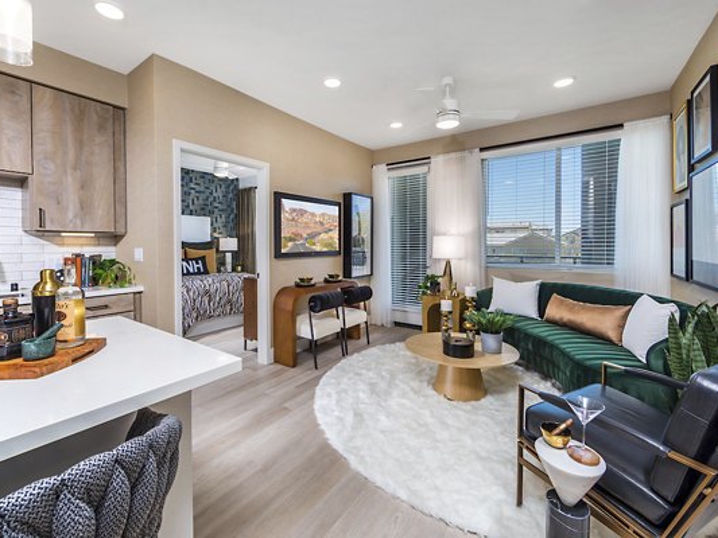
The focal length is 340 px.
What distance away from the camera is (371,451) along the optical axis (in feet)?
7.16

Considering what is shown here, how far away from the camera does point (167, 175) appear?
2.86 meters

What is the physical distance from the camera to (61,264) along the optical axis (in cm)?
295

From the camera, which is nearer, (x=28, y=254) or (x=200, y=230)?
(x=28, y=254)

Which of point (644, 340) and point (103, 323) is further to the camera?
point (644, 340)

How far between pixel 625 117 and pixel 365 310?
368 centimetres

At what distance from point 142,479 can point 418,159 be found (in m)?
5.10

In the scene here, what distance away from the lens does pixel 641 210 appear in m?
3.65

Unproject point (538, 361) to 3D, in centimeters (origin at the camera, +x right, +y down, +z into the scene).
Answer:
(169, 88, 337)

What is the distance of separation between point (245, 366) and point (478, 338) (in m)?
2.43

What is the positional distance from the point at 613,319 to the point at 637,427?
1769 mm

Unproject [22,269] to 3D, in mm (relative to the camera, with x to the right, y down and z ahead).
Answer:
(-2845, 5, 2756)

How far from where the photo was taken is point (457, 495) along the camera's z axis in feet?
5.90

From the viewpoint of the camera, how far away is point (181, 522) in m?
1.14

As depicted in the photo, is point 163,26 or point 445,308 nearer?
point 163,26

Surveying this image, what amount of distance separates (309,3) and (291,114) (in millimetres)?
1896

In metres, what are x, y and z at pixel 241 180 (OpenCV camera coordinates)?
(-2.71, -2.03, 7.77)

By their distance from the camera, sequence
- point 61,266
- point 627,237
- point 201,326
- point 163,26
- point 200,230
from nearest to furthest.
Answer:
point 163,26 < point 61,266 < point 627,237 < point 201,326 < point 200,230

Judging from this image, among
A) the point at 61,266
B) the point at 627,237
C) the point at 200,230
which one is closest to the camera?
the point at 61,266

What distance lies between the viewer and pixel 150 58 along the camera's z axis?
280 centimetres

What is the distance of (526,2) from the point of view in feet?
7.40

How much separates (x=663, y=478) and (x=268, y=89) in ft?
12.6

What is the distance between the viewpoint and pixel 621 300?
11.0ft
